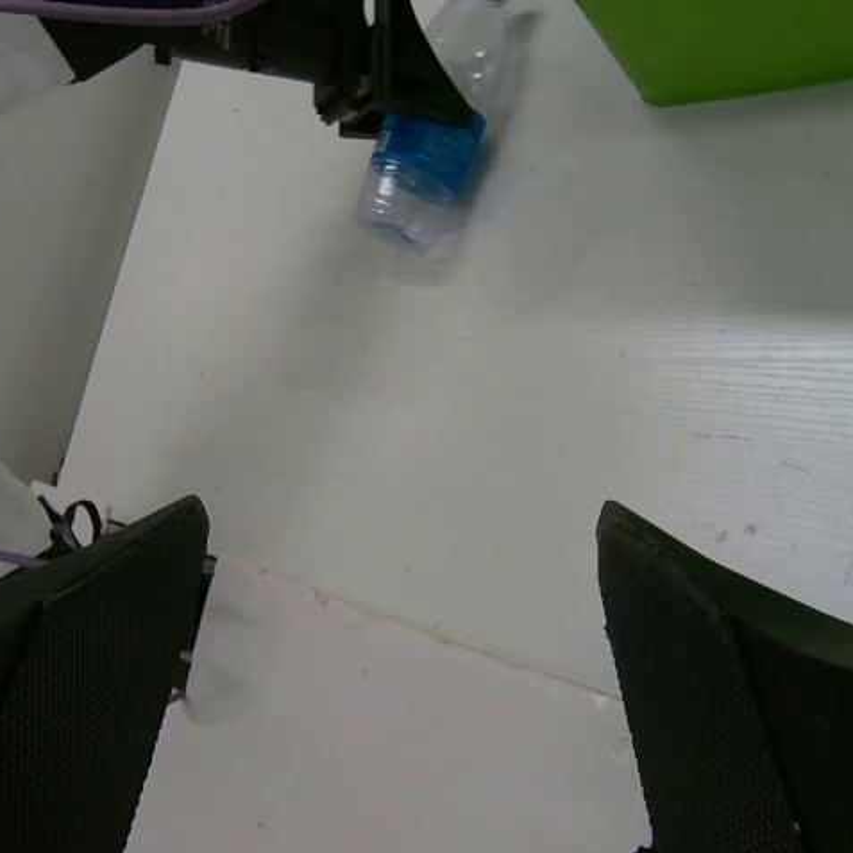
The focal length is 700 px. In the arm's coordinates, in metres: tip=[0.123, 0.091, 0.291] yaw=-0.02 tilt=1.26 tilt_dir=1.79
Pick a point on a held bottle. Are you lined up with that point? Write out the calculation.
Held bottle: pixel (426, 156)
Where the gripper would land, going straight down: (735, 598)
Offset right in the image ≈ -0.158 m
Offset up in the image ≈ 0.311 m
Image right, in the arm's axes = (cos(yaw), sin(yaw)) = (cos(-0.02), sin(-0.02)) = (1.000, -0.020)
Image up, in the arm's axes = (-sin(yaw), cos(yaw)) = (0.020, 1.000)
Move = offset right × image right + offset up × image up = -0.158 × (1.000, -0.020) + 0.311 × (0.020, 1.000) = (-0.152, 0.314) m
Target = tip + move = (0.123, 0.091) + (-0.152, 0.314) = (-0.029, 0.405) m
Distance to move = √((-0.152)² + 0.314²) = 0.349 m
Lined up (within 0.02 m)? 0.349 ≥ 0.02, so no
